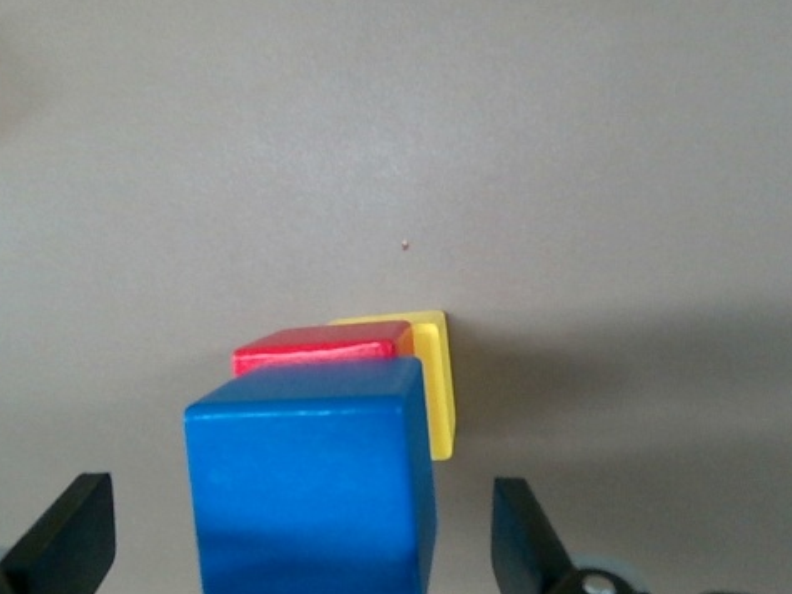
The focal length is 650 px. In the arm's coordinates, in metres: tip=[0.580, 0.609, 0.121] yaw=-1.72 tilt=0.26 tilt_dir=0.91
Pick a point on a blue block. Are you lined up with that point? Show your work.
Blue block: pixel (310, 488)
Spot straight below the gripper: (310, 494)
Offset right in the picture ≈ 0.008 m
Offset up in the picture ≈ 0.010 m
Picture right, in the arm's axes = (cos(yaw), sin(yaw)) = (cos(-1.72), sin(-1.72)) = (-0.149, -0.989)
Picture up, in the arm's axes = (-sin(yaw), cos(yaw)) = (0.989, -0.149)
Move = offset right × picture right + offset up × picture up = 0.008 × (-0.149, -0.989) + 0.010 × (0.989, -0.149) = (0.009, -0.009) m
Target = tip + move = (0.580, 0.609) + (0.009, -0.009) = (0.589, 0.600) m
Distance to move = √(0.009² + (-0.009)²) = 0.013 m
Lined up (within 0.02 m)? 0.013 < 0.02, so yes
